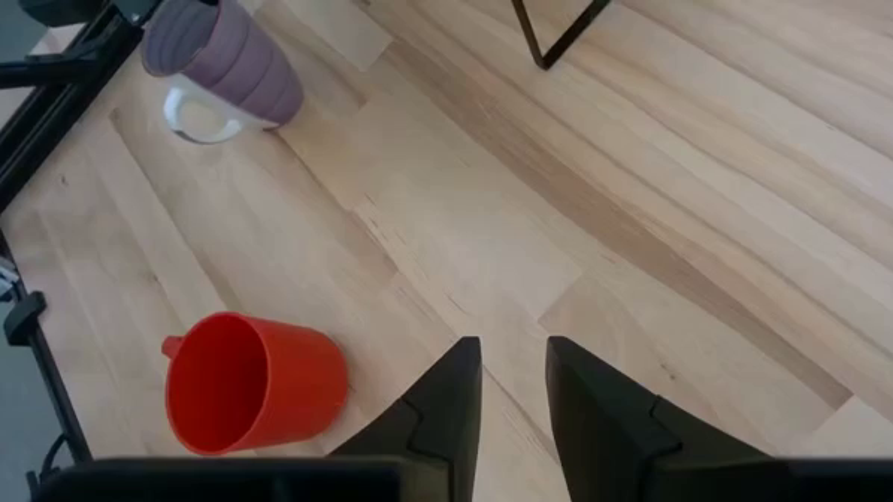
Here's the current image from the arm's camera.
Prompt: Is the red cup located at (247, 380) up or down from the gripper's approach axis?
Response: down

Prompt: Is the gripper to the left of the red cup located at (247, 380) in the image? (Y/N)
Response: N

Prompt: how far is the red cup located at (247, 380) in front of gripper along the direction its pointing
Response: 20.9 cm

